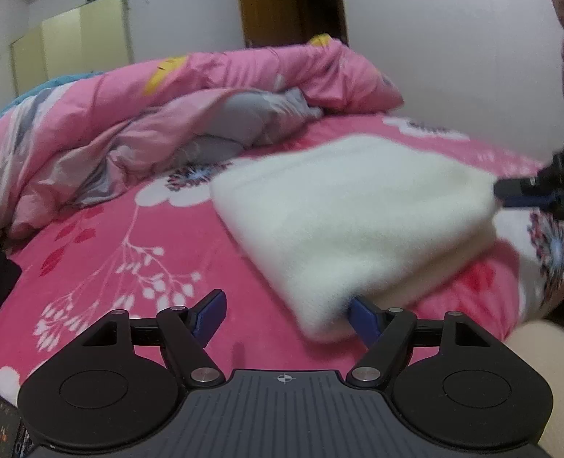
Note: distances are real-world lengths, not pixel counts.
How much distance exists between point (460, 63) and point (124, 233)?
5.005 feet

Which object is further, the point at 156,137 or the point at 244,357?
the point at 156,137

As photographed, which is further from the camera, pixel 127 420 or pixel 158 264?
pixel 158 264

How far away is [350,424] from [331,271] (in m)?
0.116

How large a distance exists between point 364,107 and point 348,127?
174 mm

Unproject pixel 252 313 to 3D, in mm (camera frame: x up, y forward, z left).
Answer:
(-64, 198, 22)

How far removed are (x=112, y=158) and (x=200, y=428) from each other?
551 mm

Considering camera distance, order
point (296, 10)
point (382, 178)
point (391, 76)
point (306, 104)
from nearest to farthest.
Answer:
1. point (382, 178)
2. point (306, 104)
3. point (391, 76)
4. point (296, 10)

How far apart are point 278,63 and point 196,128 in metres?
0.316

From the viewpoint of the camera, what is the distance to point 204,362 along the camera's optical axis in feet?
0.217

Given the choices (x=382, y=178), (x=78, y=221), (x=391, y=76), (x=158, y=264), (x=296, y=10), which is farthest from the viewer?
(x=296, y=10)

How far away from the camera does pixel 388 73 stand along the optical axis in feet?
4.737

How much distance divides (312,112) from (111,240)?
0.604 m

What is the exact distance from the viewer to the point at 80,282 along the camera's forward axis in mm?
256

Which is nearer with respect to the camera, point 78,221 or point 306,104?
point 78,221

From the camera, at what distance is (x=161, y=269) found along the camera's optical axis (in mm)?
260

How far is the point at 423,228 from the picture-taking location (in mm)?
168

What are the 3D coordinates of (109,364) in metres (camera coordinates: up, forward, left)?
(-0.037, 0.057, 0.047)

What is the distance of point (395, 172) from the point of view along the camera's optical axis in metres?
0.215

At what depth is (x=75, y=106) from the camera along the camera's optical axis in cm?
38.2

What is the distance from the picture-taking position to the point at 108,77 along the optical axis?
1.398 feet

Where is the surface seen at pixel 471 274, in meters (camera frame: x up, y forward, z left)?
(-0.038, 0.190, -0.162)

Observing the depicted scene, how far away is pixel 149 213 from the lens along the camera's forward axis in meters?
0.390
